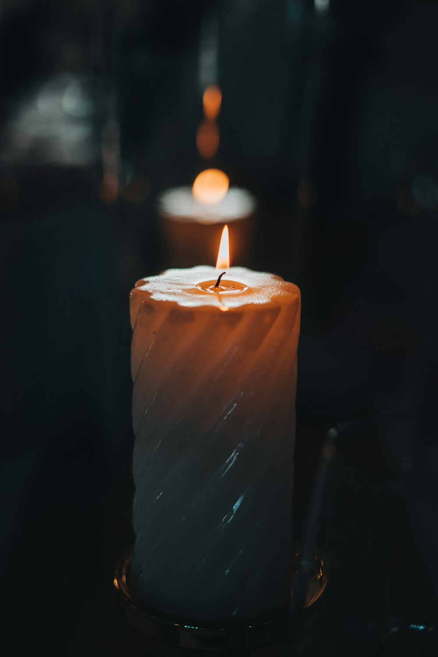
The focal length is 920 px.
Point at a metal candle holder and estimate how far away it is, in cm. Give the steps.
Position in the image: (227, 630)
Opposite edges: (127, 617), (322, 613)
Apparent size = sqrt((322 - 127)**2 + (617 - 613)**2) = 195 px
True size ~ 8.2 cm
Depth = focal length * true size / apparent size = 920 * 8.2 / 195 = 38.7 cm
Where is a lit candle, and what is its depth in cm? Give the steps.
Position in the image: (215, 441)
Opposite edges: (212, 620), (220, 255)
Apparent size = sqrt((220 - 212)**2 + (620 - 255)**2) = 365 px
True size ~ 15.4 cm
Depth = focal length * true size / apparent size = 920 * 15.4 / 365 = 38.8 cm
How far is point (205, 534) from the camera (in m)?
0.387
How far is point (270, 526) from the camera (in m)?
0.394
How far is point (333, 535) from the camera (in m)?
0.440
